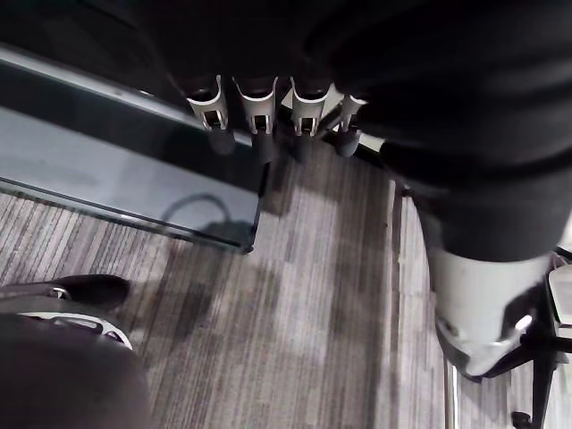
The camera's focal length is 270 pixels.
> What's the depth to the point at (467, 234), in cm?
The point at (467, 234) has a depth from the camera of 7.4 centimetres.
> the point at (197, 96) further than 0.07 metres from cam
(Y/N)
Y
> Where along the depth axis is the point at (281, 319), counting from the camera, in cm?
In camera coordinates, the point at (281, 319) has a depth of 64.0 centimetres.
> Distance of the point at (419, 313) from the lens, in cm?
The point at (419, 313) is at a depth of 81.9 centimetres.
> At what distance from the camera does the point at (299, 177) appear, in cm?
The estimated depth of the point at (299, 177) from the camera is 75.6 centimetres.
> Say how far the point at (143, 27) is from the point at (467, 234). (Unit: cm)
The segment joining the point at (143, 27) and the point at (467, 234) has a length of 9.9 centimetres.
